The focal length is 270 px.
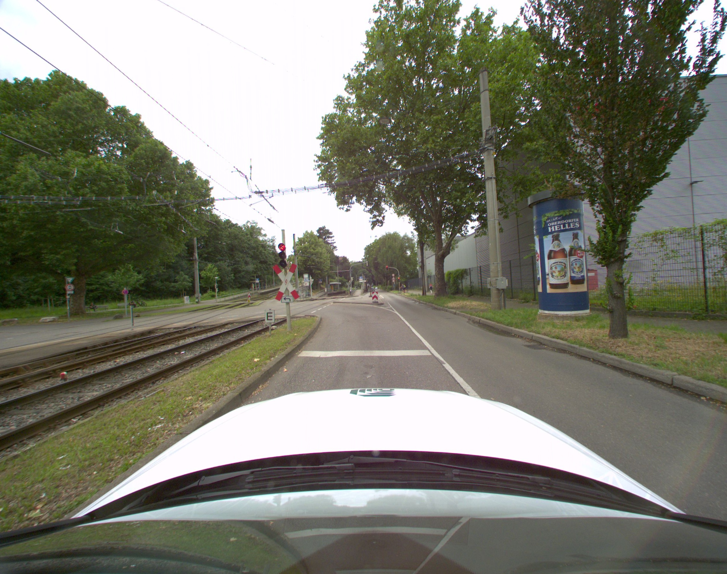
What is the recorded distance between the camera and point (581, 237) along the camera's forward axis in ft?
27.5

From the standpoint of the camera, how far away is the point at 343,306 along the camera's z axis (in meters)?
22.9

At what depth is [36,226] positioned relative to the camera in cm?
2039

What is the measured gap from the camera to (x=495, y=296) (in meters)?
12.5

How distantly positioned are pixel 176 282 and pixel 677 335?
6864 cm

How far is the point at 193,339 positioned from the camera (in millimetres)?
10407

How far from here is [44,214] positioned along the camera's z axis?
20208 mm

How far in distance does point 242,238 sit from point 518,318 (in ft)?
233

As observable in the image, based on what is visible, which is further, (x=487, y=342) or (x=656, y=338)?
(x=487, y=342)

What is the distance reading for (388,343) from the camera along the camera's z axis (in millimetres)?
7256

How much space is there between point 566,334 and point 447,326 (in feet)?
13.1

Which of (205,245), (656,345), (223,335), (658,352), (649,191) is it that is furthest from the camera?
(205,245)

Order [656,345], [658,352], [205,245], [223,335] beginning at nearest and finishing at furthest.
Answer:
[658,352], [656,345], [223,335], [205,245]

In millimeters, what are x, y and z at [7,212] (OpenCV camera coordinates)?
(-27807, -5525, 20929)

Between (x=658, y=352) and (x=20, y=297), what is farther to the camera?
(x=20, y=297)

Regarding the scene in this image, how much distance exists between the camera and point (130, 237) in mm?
26980

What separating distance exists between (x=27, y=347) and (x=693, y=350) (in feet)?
61.6

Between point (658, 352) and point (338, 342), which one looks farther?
point (338, 342)

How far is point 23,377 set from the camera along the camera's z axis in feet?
19.4

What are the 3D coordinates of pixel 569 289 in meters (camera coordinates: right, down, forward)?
(6.23, 0.14, 8.42)

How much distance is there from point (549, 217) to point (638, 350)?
4.98 m

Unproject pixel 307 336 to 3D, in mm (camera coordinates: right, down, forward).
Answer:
(-1719, 1437, 7694)

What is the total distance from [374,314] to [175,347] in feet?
30.7
